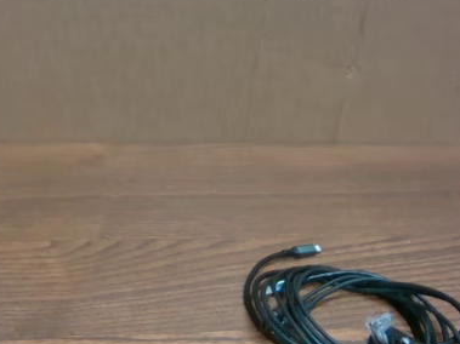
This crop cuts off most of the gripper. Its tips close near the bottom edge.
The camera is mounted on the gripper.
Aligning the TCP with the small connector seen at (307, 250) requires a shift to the right.
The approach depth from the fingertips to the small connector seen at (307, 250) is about 250 millimetres.
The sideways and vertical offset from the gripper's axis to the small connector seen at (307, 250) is 125 millimetres to the right and 138 millimetres down.
